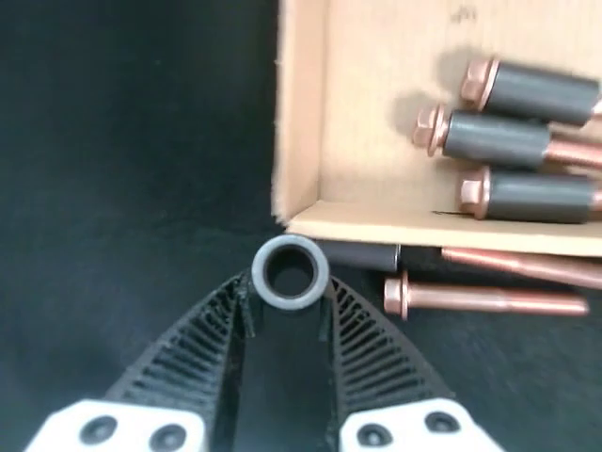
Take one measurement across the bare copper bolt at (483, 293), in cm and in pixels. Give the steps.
True span ≈ 7.2 cm
Edge pixels: (384, 296), (557, 292)
Span in the image = sqrt((557 - 384)^2 + (296 - 292)^2) = 173 px
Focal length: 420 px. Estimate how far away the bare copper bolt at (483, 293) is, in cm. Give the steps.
Depth = focal length * true span / span in the image = 420 * 7.2 / 173 = 17.5 cm
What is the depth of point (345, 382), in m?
0.089
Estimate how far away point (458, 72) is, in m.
0.175
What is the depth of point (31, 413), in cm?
28.0
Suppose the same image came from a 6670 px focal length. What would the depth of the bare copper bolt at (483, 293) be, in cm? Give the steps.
Depth = focal length * true span / span in the image = 6670 * 7.2 / 173 = 277.6 cm
